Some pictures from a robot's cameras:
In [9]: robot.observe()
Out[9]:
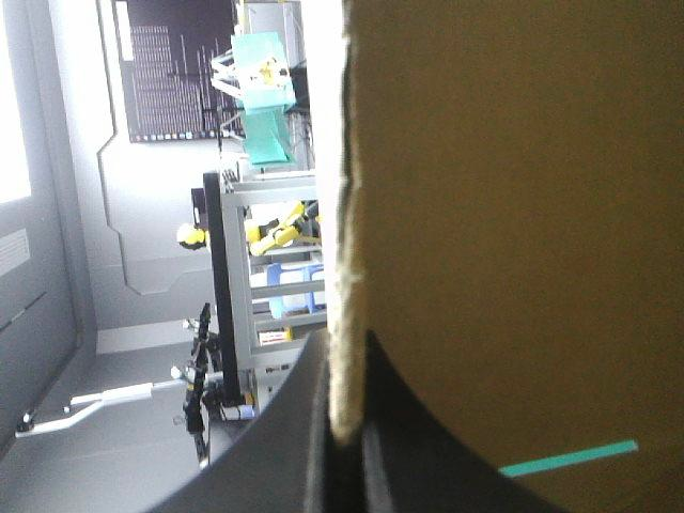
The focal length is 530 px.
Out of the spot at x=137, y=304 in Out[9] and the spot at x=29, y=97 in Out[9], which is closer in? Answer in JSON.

{"result": "spot at x=29, y=97 in Out[9]"}

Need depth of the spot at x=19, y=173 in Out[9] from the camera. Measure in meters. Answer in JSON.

{"result_m": 4.26}

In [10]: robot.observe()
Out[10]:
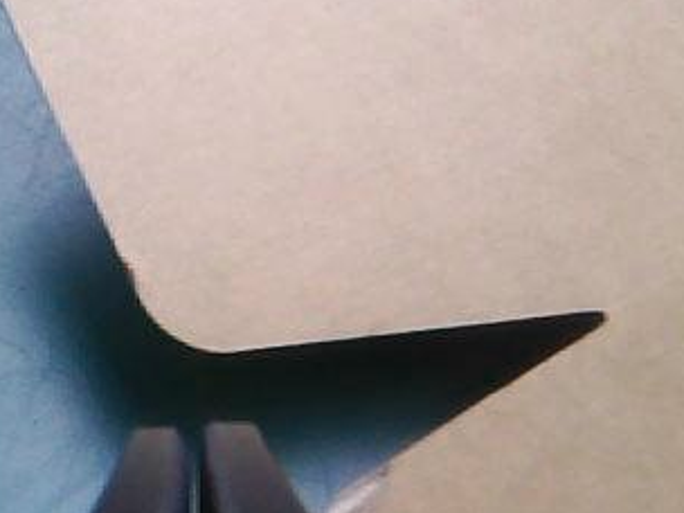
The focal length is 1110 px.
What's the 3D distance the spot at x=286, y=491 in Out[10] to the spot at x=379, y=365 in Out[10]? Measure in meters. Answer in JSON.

{"result_m": 0.19}

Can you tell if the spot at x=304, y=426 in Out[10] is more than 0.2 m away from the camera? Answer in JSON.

{"result": true}

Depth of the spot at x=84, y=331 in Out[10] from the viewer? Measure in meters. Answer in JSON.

{"result_m": 0.28}

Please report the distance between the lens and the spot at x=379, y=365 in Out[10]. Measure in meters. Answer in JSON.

{"result_m": 0.30}

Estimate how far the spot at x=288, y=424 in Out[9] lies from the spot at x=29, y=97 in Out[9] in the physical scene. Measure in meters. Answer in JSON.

{"result_m": 5.13}

